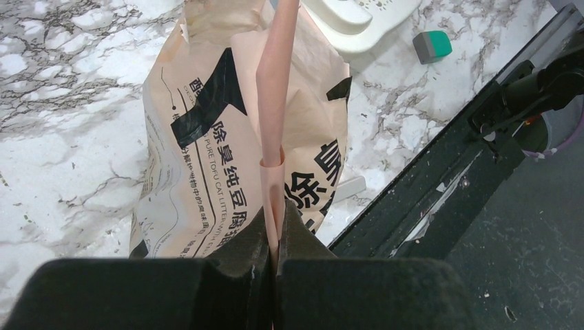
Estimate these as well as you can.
Q1. From where this photo was taken, how far away is the surface at x=397, y=171, in centimetres?
A1. Approx. 41.1 centimeters

Q2. What depth does the camera see the surface at x=55, y=204 at, in centimetres?
A2. Approx. 28.5 centimeters

Q3. Is the surface at x=390, y=190 nearer than 61 centimeters to the camera or not? Answer yes or no.
A3. Yes

Q4. For this image, determine the depth of the surface at x=549, y=245. Answer in centimetres.
A4. Approx. 47.3 centimeters

Q5. Find the distance between the surface at x=211, y=170 and the camera. Answer in centimetres.
A5. Approx. 16.6 centimeters

Q6. The surface at x=14, y=214 or the surface at x=551, y=58: which one is farther away from the camera?
A6. The surface at x=551, y=58

